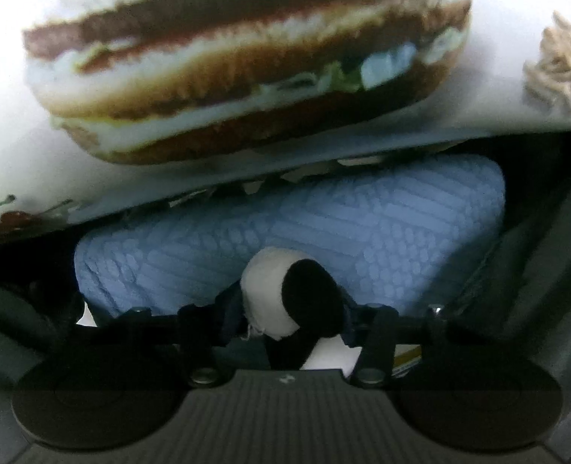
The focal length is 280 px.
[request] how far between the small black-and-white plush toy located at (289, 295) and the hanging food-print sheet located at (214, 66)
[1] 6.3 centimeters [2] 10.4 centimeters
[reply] 2
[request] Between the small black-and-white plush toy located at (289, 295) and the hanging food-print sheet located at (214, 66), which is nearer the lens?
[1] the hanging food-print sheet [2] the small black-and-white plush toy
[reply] 1
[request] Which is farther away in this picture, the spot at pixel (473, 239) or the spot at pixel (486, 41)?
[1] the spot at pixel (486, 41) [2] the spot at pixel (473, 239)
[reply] 2
